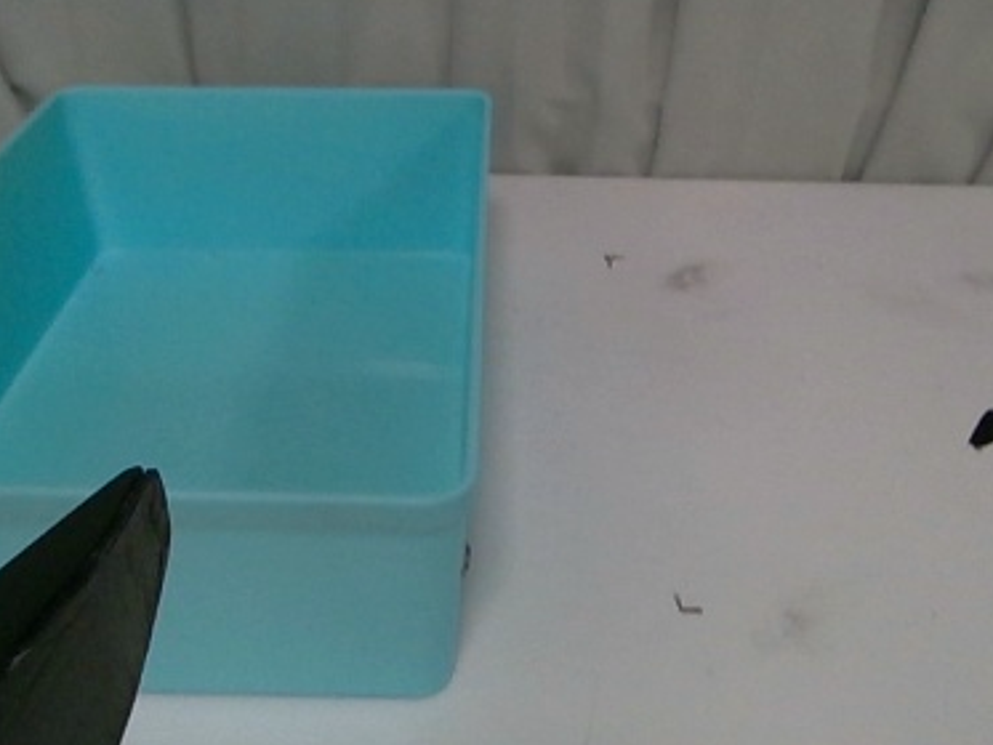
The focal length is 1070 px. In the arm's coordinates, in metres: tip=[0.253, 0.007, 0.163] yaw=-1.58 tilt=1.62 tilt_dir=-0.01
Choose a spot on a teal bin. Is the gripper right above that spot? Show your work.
Teal bin: at (254, 371)
Where the gripper would land: below the picture
Error right in the picture ≈ -0.116 m
Error up in the picture ≈ 0.362 m
Picture right, in the arm's axes = (cos(yaw), sin(yaw)) = (cos(-1.58), sin(-1.58)) = (-0.009, -1.000)
Picture up, in the arm's axes = (-sin(yaw), cos(yaw)) = (1.000, -0.009)
Move = error right × picture right + error up × picture up = -0.116 × (-0.009, -1.000) + 0.362 × (1.000, -0.009) = (0.363, 0.113) m
Target = tip + move = (0.253, 0.007) + (0.363, 0.113) = (0.616, 0.120) m
Distance to move = √(0.363² + 0.113²) = 0.380 m
Lined up (within 0.02 m)? 0.380 ≥ 0.02, so no
